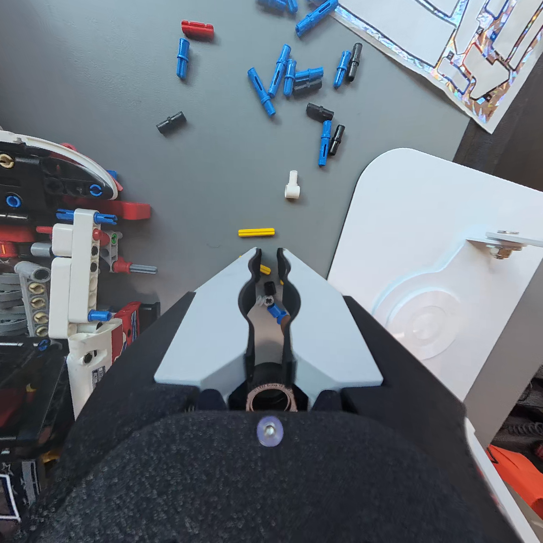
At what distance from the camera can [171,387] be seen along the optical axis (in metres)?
0.062

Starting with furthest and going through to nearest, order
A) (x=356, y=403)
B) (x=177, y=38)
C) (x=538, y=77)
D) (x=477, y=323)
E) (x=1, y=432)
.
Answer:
(x=477, y=323) → (x=538, y=77) → (x=177, y=38) → (x=1, y=432) → (x=356, y=403)

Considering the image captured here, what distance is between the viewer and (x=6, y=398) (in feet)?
0.326

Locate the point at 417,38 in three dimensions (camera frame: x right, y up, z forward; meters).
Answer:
(0.083, 0.132, 0.130)

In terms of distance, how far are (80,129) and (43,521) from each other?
15.9 cm

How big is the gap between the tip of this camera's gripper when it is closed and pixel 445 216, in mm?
125

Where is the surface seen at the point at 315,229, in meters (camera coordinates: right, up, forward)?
(0.030, 0.029, 0.155)

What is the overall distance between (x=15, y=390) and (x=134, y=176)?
118 millimetres

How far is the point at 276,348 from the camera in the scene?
0.178 metres

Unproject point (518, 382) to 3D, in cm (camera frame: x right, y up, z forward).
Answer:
(24.3, -10.9, 22.4)

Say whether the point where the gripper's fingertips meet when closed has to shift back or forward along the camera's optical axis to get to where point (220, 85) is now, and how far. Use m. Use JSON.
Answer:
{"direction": "back", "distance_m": 0.027}

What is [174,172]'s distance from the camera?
5.31 inches

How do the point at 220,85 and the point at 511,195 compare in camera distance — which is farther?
the point at 511,195

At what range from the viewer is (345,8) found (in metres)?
0.122

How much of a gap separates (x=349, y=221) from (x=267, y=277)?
6.7 centimetres

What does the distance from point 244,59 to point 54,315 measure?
0.162 meters

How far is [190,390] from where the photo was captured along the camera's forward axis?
6.1 cm

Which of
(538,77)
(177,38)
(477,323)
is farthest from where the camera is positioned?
(477,323)

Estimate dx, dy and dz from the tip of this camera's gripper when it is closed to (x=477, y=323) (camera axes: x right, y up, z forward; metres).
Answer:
(0.171, -0.057, 0.036)

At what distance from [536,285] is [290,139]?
0.772 ft

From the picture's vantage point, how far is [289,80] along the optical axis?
0.408 feet

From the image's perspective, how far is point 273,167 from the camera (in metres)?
0.141

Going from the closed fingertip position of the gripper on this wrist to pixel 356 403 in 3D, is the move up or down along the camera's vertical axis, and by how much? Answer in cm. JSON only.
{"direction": "down", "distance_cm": 4.8}

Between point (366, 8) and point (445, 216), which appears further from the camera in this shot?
point (445, 216)

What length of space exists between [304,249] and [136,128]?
121mm

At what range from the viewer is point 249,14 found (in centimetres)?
11.8

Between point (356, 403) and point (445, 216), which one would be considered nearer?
point (356, 403)
